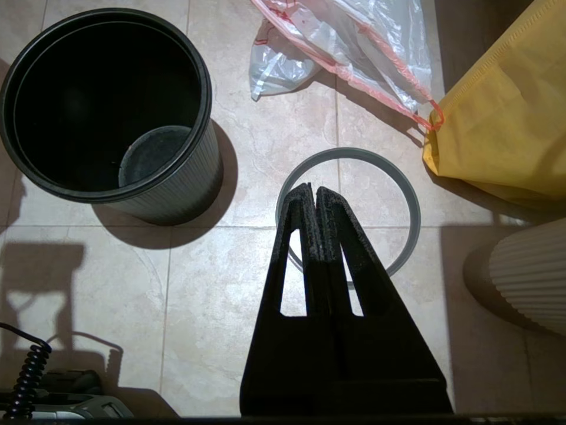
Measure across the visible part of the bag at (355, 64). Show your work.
Real size ≈ 31.8 cm
Edge pixels: (250, 64), (429, 64)
Size in pixels = 429 − 250 = 179 px
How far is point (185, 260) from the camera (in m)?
0.66
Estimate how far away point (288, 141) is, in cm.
70.3
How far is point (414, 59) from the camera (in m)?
0.59
